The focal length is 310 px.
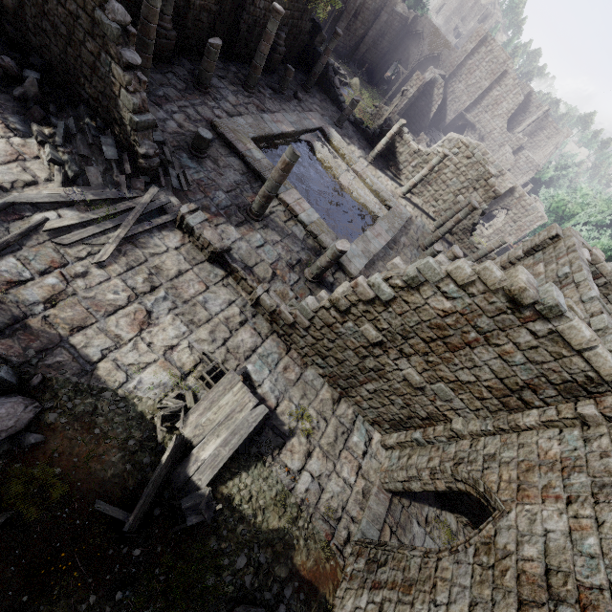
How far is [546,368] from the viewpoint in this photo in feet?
21.5

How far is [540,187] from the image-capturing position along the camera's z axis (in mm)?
50688

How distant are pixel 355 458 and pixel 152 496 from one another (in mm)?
5953

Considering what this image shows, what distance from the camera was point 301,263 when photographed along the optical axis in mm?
12984

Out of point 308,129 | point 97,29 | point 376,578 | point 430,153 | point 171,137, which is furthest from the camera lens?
point 430,153

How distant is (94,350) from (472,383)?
30.6 feet

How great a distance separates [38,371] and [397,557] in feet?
29.9

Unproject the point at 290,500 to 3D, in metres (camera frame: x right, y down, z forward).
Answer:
(-0.42, 5.19, 8.16)

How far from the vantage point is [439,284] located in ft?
22.6

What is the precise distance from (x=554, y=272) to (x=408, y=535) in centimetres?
1082

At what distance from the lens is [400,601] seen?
20.9 feet

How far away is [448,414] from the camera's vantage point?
8.66m

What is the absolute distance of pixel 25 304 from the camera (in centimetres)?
698

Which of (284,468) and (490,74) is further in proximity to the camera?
(490,74)

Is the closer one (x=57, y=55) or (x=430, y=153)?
(x=57, y=55)

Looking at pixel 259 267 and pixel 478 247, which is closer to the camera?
pixel 259 267

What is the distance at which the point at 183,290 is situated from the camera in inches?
368

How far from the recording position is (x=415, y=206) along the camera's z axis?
2319cm

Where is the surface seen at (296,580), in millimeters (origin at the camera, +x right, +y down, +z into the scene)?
(-216, 6545, 7285)

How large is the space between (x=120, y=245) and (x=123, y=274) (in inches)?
39.8

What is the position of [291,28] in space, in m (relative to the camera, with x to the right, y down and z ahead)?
(-0.96, -18.03, 19.86)

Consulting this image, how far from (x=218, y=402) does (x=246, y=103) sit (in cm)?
1599

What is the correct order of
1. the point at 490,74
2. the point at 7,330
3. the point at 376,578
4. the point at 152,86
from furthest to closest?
the point at 490,74
the point at 152,86
the point at 376,578
the point at 7,330
